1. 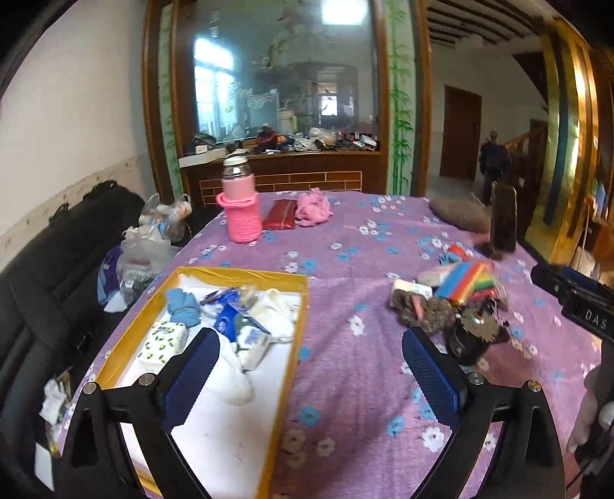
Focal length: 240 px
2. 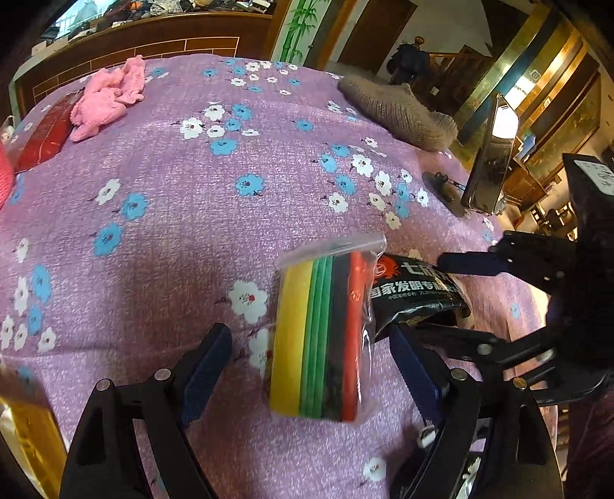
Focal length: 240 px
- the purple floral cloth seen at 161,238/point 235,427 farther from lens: the purple floral cloth seen at 161,238
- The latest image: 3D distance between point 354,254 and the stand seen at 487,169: 21.4 cm
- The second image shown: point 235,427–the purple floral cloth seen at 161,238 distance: 10.9 cm
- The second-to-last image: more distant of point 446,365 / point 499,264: point 499,264
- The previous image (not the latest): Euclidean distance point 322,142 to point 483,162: 254.3 cm
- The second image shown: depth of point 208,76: 22.3 cm
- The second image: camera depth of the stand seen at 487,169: 19.1 cm
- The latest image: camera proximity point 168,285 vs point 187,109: point 168,285
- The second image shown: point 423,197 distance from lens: 23.1 cm
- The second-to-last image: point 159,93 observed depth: 105.2 cm
